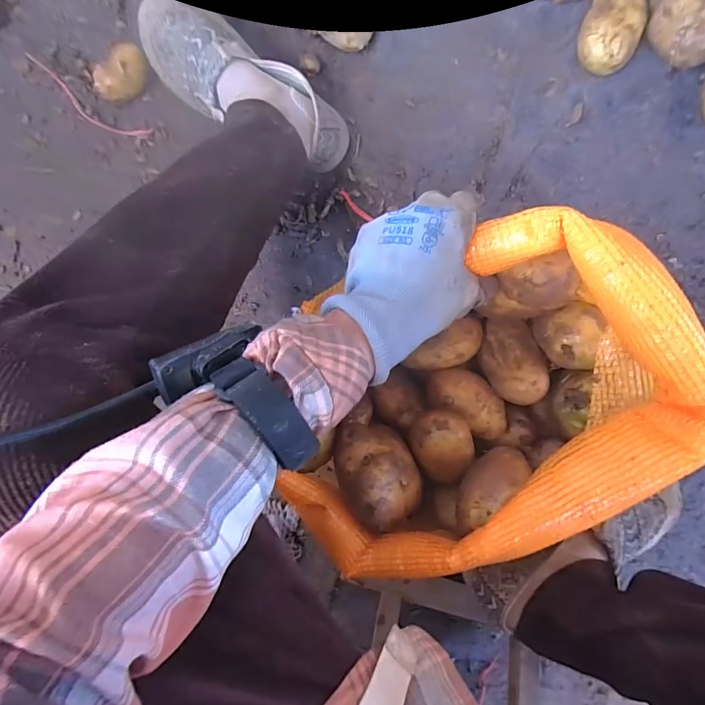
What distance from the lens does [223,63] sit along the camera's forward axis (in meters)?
0.415

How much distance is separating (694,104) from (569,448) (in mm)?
432

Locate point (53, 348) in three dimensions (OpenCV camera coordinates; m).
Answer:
(-0.161, -0.002, 0.221)

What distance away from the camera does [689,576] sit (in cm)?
46.5

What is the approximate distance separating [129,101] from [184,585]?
0.587 metres

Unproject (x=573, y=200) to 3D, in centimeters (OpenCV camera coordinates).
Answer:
(25.2, -17.4, 47.1)

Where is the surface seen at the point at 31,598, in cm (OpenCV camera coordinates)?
(-11.6, 8.9, 14.9)

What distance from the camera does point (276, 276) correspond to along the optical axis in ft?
1.703

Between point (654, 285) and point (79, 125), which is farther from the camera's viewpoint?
point (79, 125)

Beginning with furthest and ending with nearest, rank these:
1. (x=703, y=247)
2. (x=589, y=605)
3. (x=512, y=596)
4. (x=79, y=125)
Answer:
(x=79, y=125) > (x=703, y=247) > (x=512, y=596) > (x=589, y=605)

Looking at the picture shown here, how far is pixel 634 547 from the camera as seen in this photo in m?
0.434

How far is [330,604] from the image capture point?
1.666 ft

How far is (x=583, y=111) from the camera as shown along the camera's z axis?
1.529 feet

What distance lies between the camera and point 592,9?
1.422ft

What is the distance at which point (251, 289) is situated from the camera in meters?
0.523

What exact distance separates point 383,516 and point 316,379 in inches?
6.34

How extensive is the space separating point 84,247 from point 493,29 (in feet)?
1.649

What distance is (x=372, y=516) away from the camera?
1.037 feet

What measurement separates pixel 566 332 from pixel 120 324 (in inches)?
12.91

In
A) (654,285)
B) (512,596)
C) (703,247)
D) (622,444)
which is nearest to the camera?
(654,285)

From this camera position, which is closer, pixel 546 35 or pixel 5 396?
pixel 5 396

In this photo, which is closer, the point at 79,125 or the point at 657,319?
the point at 657,319

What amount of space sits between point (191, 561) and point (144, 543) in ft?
0.083
